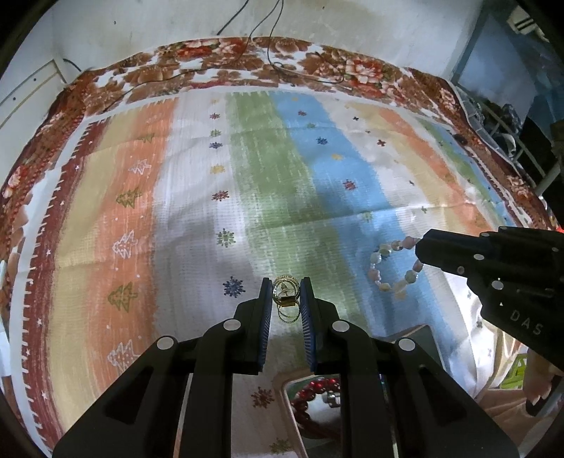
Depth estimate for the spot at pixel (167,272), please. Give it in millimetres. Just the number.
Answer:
210
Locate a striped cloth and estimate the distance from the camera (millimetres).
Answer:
(197,211), 254mm
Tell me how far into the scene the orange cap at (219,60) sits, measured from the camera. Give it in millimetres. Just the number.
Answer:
orange cap not visible
